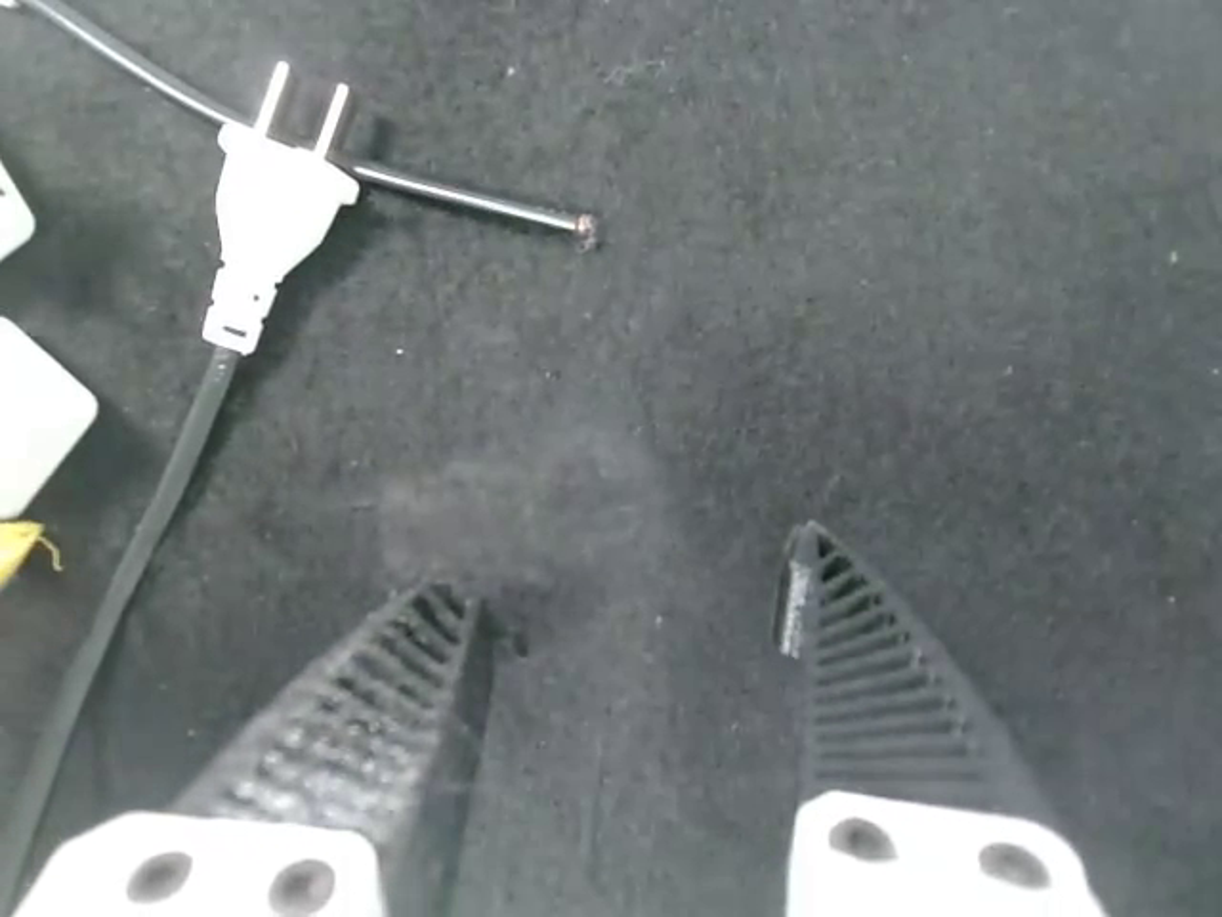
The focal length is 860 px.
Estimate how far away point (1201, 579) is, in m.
0.15
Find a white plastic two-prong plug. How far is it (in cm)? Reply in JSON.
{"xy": [281, 195], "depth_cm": 16.1}
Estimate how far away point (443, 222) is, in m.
0.17
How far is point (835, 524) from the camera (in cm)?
15.4
